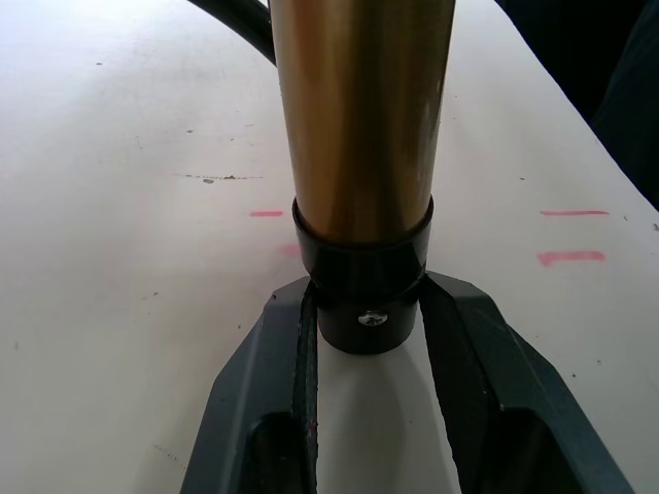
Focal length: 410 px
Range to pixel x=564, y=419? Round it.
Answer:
6 centimeters
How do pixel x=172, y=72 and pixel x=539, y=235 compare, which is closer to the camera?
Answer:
Pixel x=539, y=235
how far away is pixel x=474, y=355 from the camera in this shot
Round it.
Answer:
7 centimeters
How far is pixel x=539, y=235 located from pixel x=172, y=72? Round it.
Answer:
18 centimeters
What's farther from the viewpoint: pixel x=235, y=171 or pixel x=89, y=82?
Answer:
Pixel x=89, y=82
